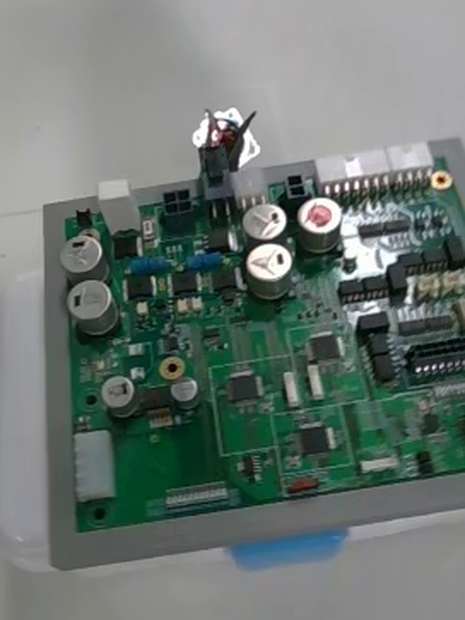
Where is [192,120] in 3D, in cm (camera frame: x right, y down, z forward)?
(-3.1, -14.6, 52.7)

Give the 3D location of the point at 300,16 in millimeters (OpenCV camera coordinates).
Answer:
(57, -248, 581)

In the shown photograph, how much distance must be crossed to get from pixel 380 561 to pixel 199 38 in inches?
17.28

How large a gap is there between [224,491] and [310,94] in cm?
37.8

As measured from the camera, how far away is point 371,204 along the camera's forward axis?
294mm

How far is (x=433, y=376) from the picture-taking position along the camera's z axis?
0.836 ft

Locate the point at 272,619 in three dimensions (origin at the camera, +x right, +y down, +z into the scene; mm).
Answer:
(21, 163, 343)

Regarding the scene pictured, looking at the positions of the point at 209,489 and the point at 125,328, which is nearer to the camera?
the point at 209,489

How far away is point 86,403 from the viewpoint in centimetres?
26.1

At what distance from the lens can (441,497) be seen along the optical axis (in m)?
0.235

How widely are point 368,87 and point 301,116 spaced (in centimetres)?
6.0

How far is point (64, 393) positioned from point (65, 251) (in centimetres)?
5.8

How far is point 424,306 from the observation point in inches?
10.58

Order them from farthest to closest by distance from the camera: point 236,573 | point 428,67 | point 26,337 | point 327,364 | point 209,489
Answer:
point 428,67 → point 236,573 → point 26,337 → point 327,364 → point 209,489

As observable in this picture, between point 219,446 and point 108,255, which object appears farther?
point 108,255

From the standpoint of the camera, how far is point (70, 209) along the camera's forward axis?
1.013 ft

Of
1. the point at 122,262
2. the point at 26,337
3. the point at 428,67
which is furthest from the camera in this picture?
the point at 428,67

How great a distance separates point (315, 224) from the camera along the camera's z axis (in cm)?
27.3

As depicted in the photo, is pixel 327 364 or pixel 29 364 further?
pixel 29 364

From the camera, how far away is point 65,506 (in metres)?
0.242

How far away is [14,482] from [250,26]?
44.3 centimetres

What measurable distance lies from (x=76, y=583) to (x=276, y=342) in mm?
195

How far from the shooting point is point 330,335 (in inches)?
10.48
